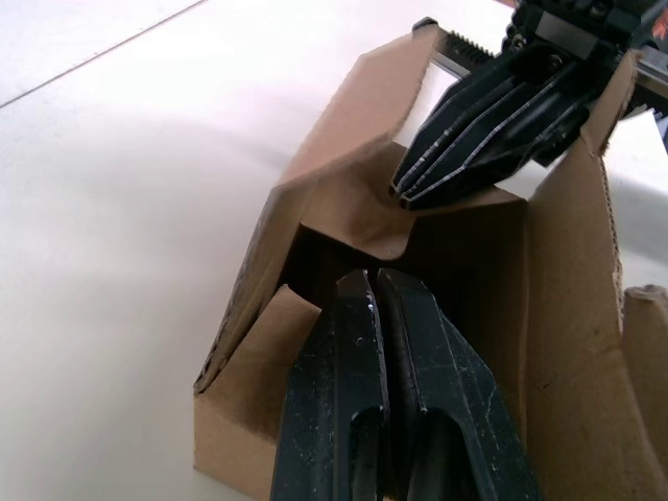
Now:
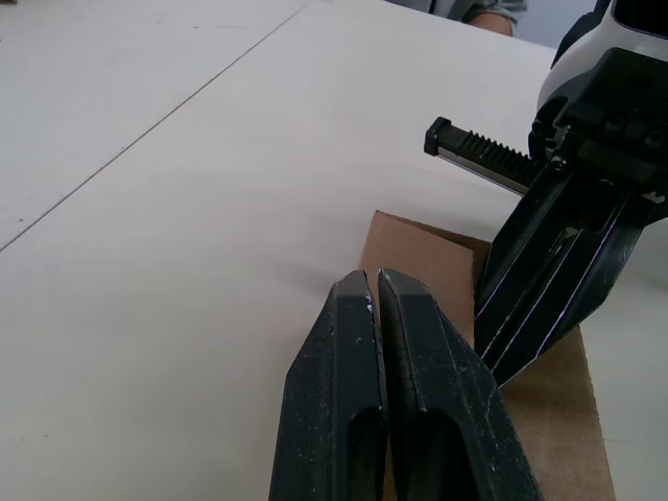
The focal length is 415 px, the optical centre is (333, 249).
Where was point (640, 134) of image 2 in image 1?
moved
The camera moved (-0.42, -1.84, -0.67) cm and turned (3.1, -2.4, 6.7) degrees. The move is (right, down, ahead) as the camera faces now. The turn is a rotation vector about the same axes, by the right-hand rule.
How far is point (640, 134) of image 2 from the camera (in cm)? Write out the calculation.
Same point in image 1: it moved, so can't triangulate
Depth by eye ≈ 10.7 cm
